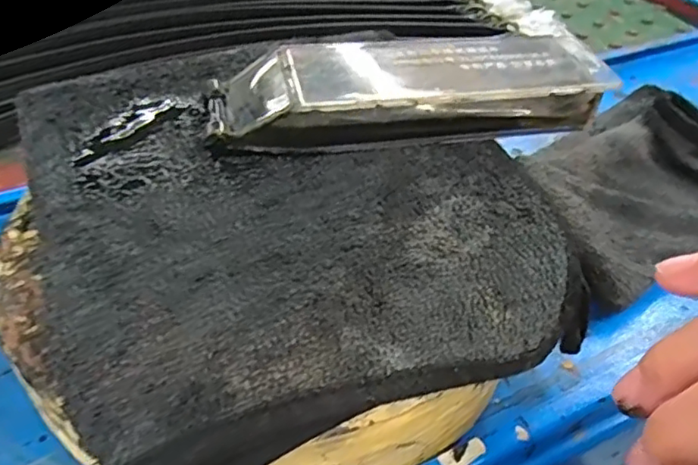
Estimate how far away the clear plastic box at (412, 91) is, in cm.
21.8
